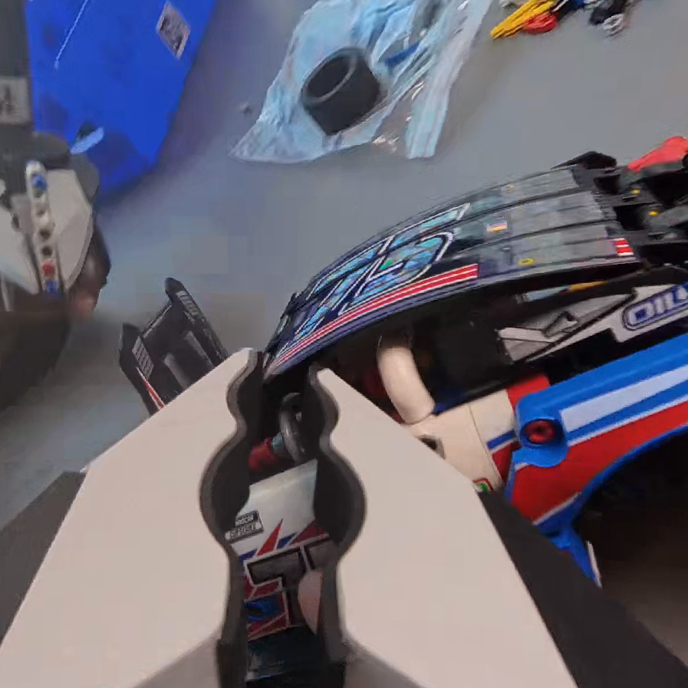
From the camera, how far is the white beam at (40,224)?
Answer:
0.262 m from the camera.
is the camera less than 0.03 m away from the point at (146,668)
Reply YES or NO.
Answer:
NO
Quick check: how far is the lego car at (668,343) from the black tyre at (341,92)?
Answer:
I get 0.294 m.
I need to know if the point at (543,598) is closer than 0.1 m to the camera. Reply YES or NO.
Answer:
YES
